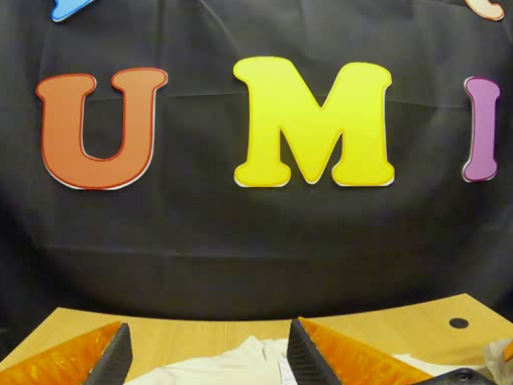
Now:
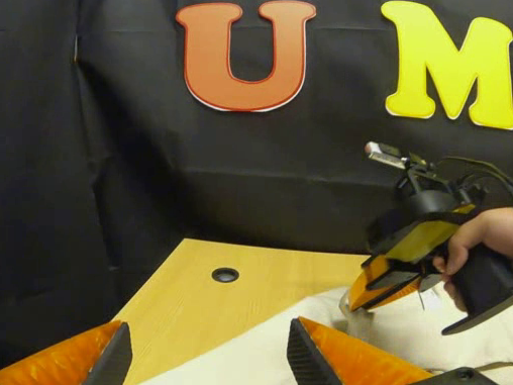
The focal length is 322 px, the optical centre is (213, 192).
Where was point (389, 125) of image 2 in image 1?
[240, 197]
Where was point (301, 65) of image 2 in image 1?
[149, 139]
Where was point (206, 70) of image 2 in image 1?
[60, 147]
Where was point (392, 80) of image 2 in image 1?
[241, 149]
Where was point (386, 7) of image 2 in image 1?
[239, 66]
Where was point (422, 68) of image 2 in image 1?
[276, 132]
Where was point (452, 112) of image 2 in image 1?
[312, 176]
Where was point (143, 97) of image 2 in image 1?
[6, 173]
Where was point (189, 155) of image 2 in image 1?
[49, 231]
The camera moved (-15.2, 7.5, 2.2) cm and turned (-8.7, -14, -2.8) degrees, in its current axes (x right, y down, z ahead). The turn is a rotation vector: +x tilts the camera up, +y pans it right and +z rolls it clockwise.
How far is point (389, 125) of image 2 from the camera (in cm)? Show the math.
In image 1: (240, 197)
Lens distortion: too large to triangulate
Depth by eye ≈ 57.9 cm
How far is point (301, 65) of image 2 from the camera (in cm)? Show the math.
In image 1: (149, 139)
Lens distortion: too large to triangulate
Depth by eye ≈ 61.2 cm
